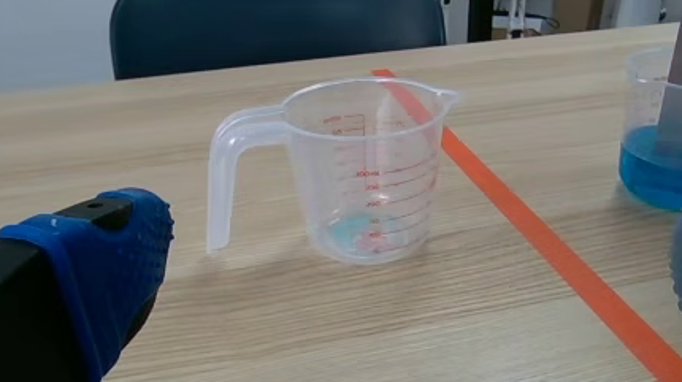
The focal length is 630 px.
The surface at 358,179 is 6.1 cm above the table.
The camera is 20.5 cm above the table.
